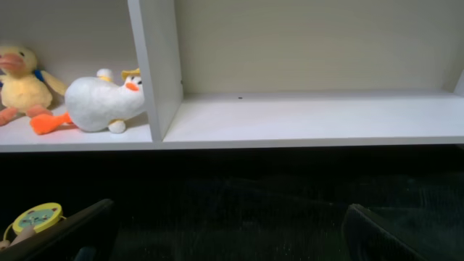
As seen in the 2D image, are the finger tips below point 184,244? no
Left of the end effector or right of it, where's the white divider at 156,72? left
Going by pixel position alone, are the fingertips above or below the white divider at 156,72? below
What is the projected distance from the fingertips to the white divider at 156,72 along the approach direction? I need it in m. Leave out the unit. 0.226
